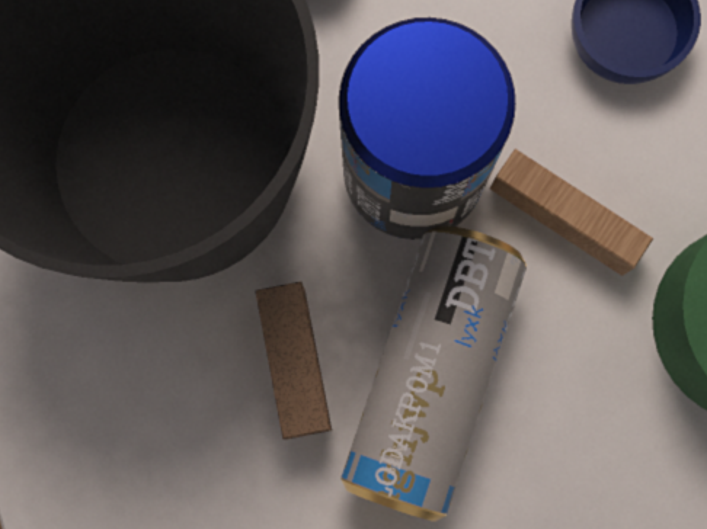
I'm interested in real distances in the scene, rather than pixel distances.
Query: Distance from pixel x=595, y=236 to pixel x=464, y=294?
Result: 8.1 centimetres.
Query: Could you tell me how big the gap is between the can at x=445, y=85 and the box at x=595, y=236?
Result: 0.3 centimetres.
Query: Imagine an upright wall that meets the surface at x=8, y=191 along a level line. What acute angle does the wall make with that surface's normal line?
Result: 81°.
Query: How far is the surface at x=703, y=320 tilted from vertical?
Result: 90°.
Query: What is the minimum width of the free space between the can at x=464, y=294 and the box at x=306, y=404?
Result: 1.2 centimetres.
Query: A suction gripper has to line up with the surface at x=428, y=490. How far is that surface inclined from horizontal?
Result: 30°.
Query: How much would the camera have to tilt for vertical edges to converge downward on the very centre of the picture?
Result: 11°.
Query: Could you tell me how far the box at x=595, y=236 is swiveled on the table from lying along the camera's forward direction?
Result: 52°.
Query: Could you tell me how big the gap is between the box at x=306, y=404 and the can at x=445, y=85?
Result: 4.8 centimetres.
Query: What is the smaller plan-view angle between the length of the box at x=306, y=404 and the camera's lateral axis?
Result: 79°.
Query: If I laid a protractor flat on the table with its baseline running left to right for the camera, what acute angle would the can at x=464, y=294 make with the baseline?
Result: 71°.
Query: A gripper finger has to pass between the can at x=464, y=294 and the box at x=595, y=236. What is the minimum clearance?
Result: 2.8 centimetres.
